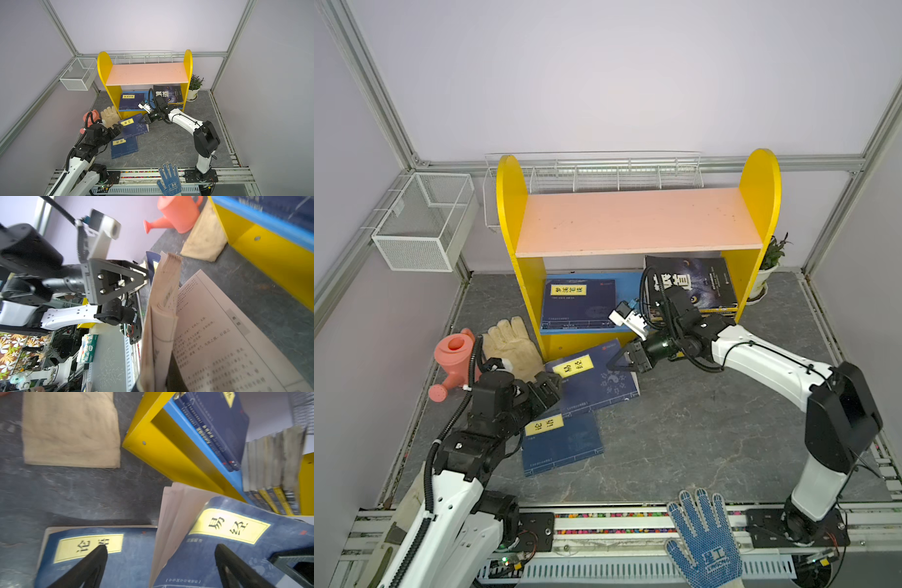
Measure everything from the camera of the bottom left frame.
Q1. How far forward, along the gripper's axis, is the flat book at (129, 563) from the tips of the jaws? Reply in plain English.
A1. The gripper's remaining advance to be level with the flat book at (129, 563) is 0.065 meters.

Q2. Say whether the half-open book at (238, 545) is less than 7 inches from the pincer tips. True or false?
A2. true

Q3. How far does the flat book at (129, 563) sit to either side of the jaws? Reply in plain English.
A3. With respect to the gripper tips, the lateral displacement of the flat book at (129, 563) is 0.053 meters to the left.

